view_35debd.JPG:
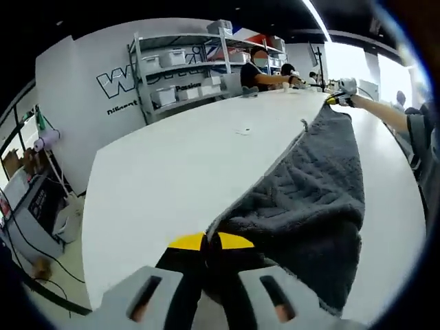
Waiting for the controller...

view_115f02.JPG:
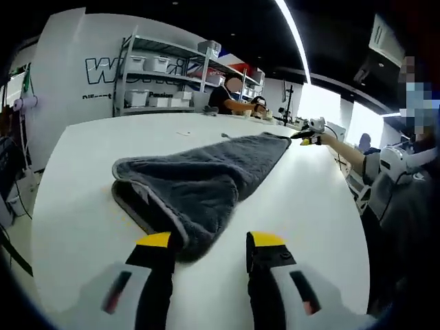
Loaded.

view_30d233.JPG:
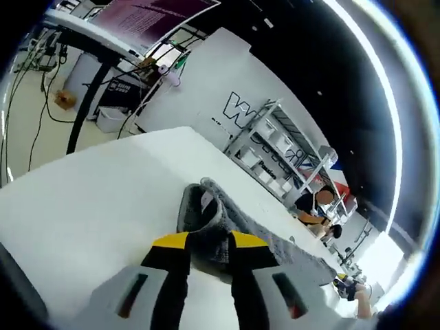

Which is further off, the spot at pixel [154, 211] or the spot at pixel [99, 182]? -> The spot at pixel [154, 211].
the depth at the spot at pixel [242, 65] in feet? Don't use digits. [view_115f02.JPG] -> Fourteen feet.
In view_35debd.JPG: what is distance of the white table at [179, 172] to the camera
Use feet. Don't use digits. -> One foot.
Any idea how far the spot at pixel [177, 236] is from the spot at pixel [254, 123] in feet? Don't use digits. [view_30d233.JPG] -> Eight feet.
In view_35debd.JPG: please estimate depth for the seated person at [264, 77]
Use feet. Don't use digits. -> Four feet.
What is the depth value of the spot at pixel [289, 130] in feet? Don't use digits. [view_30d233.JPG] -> Eight feet.
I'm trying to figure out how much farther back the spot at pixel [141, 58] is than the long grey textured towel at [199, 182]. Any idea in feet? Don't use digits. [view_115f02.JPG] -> Four feet.
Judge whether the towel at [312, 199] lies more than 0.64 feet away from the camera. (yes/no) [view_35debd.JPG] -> No.
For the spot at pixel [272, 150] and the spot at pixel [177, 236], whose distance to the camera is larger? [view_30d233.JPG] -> The spot at pixel [272, 150].
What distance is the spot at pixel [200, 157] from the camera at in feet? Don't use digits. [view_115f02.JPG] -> One foot.
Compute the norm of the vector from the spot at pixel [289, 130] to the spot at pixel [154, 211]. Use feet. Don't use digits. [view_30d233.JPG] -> Ten feet.
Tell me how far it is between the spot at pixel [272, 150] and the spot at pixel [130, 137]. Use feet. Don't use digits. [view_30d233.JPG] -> Nine feet.
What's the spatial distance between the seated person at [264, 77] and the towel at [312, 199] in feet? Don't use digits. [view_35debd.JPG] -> Five feet.
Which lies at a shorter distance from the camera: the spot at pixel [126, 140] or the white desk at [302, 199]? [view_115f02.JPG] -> The white desk at [302, 199].
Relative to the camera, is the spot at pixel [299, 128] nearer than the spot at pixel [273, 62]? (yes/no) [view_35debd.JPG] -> Yes.
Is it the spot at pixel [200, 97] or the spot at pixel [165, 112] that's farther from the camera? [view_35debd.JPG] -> The spot at pixel [165, 112].
